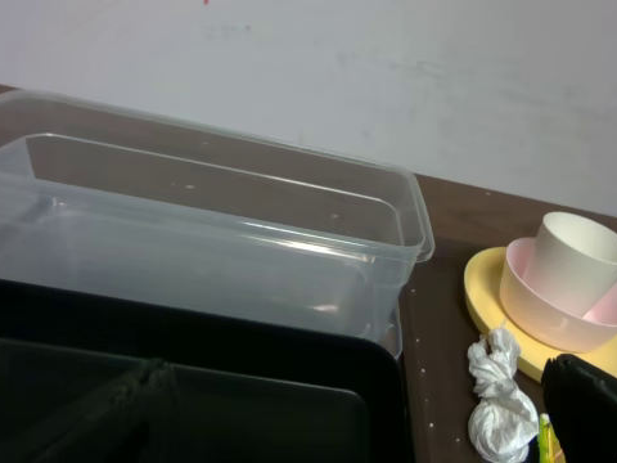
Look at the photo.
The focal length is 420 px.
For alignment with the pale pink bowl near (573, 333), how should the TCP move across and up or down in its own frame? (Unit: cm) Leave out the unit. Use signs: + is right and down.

17.4, 14.9

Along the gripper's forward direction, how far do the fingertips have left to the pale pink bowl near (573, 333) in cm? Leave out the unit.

19.5

